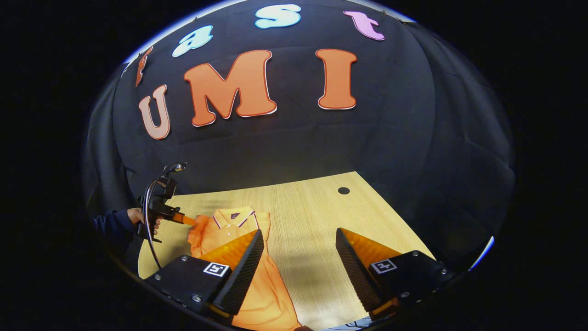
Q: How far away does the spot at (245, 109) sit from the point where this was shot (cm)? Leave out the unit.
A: 48.0
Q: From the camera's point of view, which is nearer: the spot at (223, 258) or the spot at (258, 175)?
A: spot at (223, 258)
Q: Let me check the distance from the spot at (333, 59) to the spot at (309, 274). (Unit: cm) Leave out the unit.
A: 76.5
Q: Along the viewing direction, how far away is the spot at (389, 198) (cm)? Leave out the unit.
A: 74.7
